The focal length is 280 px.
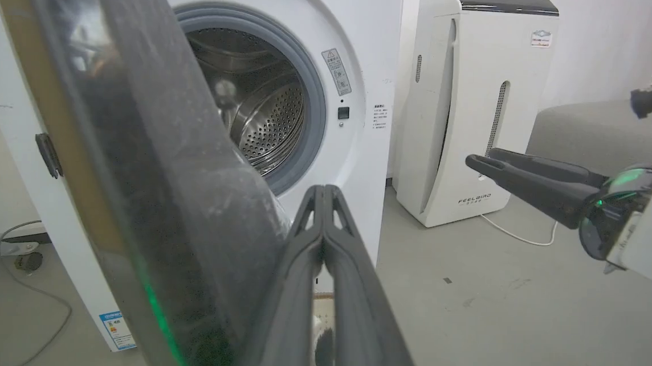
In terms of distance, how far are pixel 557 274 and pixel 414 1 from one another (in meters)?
0.962

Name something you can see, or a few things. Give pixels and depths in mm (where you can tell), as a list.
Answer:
- white FEELBIRD appliance (468, 105): 769 mm
- door (155, 206)

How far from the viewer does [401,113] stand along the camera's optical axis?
107.0 centimetres

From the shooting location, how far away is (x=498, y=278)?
2.547 feet

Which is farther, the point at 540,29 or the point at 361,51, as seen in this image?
the point at 540,29

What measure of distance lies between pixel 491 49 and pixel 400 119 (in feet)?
1.334

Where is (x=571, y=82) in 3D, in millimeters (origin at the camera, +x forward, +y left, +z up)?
(1259, -1175, 480)

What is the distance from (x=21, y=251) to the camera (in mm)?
821

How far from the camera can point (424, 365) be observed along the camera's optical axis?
57.1 centimetres

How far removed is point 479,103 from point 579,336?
625 mm

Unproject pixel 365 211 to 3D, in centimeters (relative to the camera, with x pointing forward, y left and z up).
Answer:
(61.4, -8.4, -6.3)

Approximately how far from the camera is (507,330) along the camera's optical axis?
63.5cm

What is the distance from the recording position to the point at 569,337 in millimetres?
609

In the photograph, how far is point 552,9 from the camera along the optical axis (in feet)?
2.354

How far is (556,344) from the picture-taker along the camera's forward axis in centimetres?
59.9

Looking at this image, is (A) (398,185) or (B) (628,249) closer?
(B) (628,249)

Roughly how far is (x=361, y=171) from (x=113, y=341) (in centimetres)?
60.8

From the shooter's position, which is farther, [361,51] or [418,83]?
[418,83]
